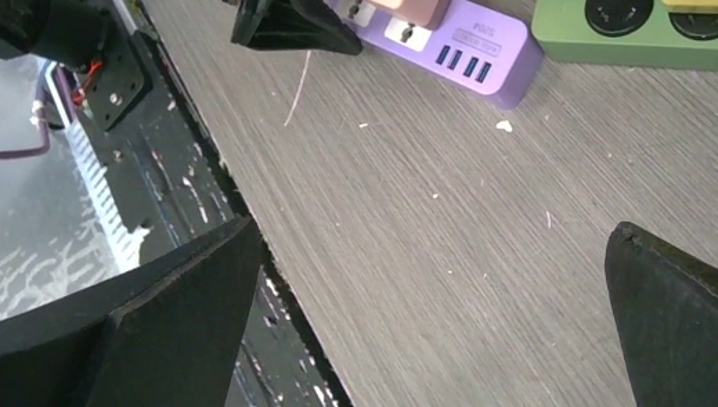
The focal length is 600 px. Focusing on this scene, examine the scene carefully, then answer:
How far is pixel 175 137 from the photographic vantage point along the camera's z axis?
21.08 inches

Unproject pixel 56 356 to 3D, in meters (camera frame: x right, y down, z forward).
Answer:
(-0.036, 0.018, 0.079)

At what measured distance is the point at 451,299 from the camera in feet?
1.209

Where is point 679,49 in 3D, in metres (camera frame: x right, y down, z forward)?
(0.163, -0.078, 0.282)

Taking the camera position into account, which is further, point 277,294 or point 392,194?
point 277,294

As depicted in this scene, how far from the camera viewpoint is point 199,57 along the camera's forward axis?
533 millimetres

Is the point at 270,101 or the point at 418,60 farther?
the point at 270,101

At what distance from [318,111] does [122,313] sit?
365mm

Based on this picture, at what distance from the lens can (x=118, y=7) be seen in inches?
23.82

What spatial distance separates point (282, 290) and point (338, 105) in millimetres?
140

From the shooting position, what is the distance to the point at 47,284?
23.66 inches

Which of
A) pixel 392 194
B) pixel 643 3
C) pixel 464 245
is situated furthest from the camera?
pixel 392 194

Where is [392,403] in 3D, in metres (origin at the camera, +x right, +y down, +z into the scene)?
(0.022, 0.125, 0.384)

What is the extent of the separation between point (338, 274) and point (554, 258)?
152 mm

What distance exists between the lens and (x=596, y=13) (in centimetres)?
30.5

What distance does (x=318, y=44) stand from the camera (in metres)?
0.402

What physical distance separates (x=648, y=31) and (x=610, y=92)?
0.045m

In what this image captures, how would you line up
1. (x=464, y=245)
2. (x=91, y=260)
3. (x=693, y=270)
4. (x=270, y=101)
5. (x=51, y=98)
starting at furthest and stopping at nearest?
(x=51, y=98)
(x=91, y=260)
(x=270, y=101)
(x=464, y=245)
(x=693, y=270)

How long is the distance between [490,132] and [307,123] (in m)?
0.148

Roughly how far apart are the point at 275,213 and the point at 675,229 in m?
0.278

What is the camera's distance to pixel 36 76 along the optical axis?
67.6cm

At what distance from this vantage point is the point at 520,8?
365mm

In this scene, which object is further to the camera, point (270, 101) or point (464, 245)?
point (270, 101)
